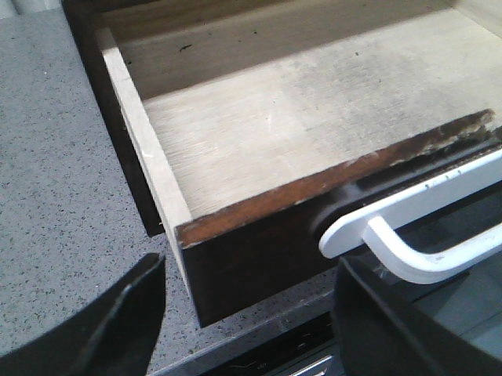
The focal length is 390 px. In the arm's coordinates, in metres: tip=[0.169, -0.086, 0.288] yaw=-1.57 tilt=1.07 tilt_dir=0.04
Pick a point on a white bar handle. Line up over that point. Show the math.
White bar handle: pixel (416, 266)
Spot straight below the gripper: (254, 359)
Offset right in the picture ≈ 0.061 m
Offset up in the picture ≈ 0.019 m
Picture right, in the arm's axes = (cos(yaw), sin(yaw)) = (cos(-1.57), sin(-1.57)) = (0.001, -1.000)
Picture up, in the arm's axes = (-sin(yaw), cos(yaw)) = (1.000, 0.001)
Move = offset right * picture right + offset up * picture up = 0.061 * (0.001, -1.000) + 0.019 * (1.000, 0.001) = (0.019, -0.061) m
Target = tip + move = (0.169, -0.086) + (0.019, -0.061) = (0.188, -0.147) m
Length of the move = sqrt(0.019^2 + (-0.061)^2) = 0.064 m
Lined up already (within 0.02 m)? 0.064 >= 0.02, so no
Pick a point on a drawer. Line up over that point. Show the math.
Drawer: pixel (255, 106)
Spot straight below the gripper: (254, 359)
Offset right in the picture ≈ -0.001 m
Offset up in the picture ≈ 0.170 m
Picture right, in the arm's axes = (cos(yaw), sin(yaw)) = (cos(-1.57), sin(-1.57)) = (0.001, -1.000)
Picture up, in the arm's axes = (-sin(yaw), cos(yaw)) = (1.000, 0.001)
Move = offset right * picture right + offset up * picture up = -0.001 * (0.001, -1.000) + 0.170 * (1.000, 0.001) = (0.170, 0.001) m
Target = tip + move = (0.169, -0.086) + (0.170, 0.001) = (0.339, -0.085) m
Length of the move = sqrt(0.170^2 + 0.001^2) = 0.170 m
Lined up already (within 0.02 m)? 0.170 >= 0.02, so no
